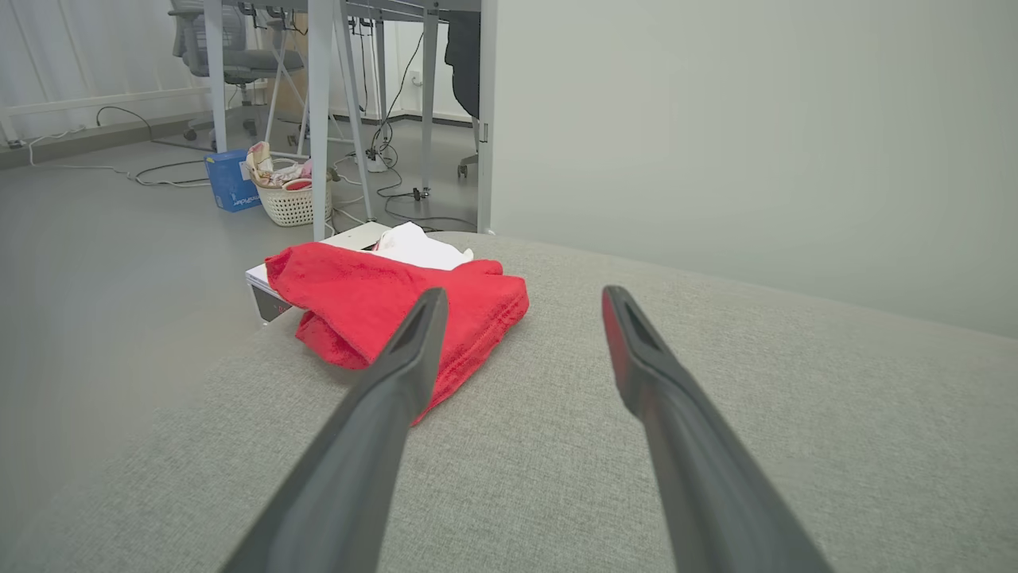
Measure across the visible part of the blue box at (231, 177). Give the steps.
Actual size ≈ 21.0 cm
Edge pixels: (224, 152), (240, 209)
Size in pixels = √((240 - 224)² + (209 - 152)²) = 59 px
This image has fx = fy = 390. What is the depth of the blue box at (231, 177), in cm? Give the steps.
Distance = focal length · actual size / size in pixels = 390 · 21.0 / 59 = 138.8 cm
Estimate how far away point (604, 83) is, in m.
0.60
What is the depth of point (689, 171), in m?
0.62
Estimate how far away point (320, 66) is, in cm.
93.4
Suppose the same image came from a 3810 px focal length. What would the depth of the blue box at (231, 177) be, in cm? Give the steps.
Distance = focal length · actual size / size in pixels = 3810 · 21.0 / 59 = 1356.1 cm
